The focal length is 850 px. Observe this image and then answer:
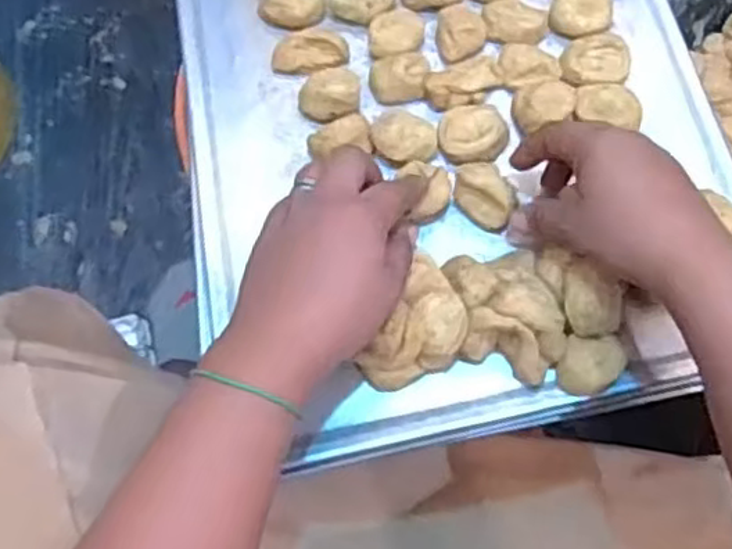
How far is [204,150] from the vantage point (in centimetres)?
52.7

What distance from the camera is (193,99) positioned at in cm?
53.6

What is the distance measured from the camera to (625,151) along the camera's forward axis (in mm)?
411

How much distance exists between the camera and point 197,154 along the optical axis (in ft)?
1.735

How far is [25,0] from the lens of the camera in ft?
3.323

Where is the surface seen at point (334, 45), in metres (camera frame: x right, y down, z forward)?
(-0.018, -0.150, 0.541)

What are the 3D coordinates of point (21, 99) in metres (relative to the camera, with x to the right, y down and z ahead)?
(-0.373, -0.198, 0.968)

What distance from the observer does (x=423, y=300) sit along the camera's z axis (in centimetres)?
46.9

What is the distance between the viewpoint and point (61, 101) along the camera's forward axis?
0.972m

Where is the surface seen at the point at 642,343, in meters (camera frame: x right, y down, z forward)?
(0.161, 0.038, 0.483)

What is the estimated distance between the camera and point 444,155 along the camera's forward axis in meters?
0.520

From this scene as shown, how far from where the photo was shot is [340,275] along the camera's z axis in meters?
0.426
